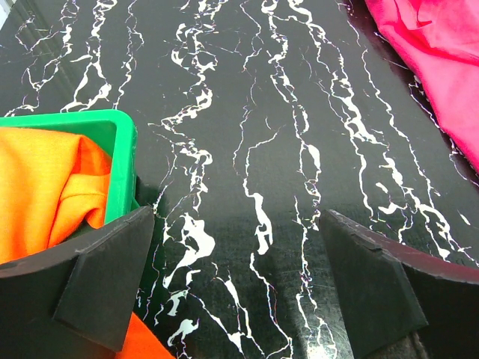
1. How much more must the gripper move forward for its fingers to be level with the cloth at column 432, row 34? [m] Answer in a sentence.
Moving straight along its axis, the tool tip reaches the level of the cloth at column 432, row 34 after 0.262m.
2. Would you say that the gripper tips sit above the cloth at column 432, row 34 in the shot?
No.
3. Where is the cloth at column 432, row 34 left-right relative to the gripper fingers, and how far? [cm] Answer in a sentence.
In the left-right direction, the cloth at column 432, row 34 is displaced from the claw by 22.0cm to the right.
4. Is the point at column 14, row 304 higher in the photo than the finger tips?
No.
